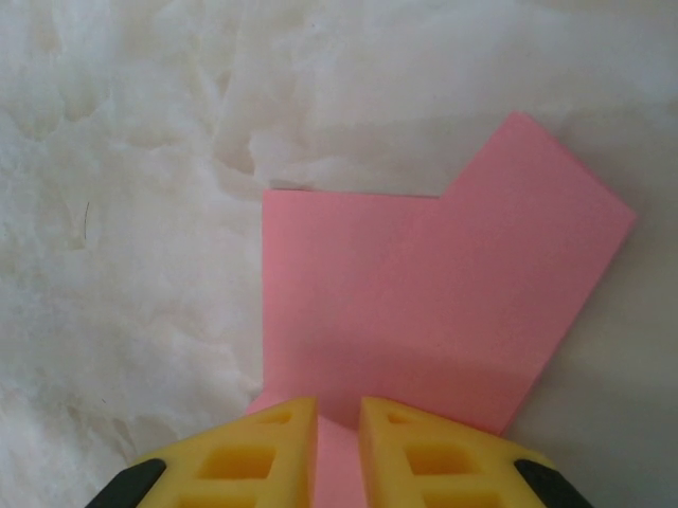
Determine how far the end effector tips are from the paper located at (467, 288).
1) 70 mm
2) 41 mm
2
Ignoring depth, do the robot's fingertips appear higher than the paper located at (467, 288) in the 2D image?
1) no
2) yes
1
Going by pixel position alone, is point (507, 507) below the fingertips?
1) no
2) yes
2
